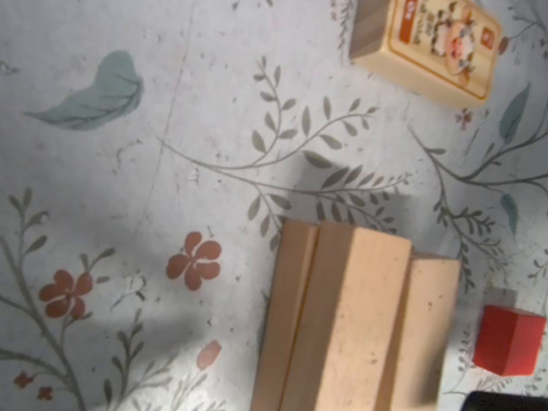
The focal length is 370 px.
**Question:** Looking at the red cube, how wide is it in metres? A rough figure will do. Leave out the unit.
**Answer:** 0.03

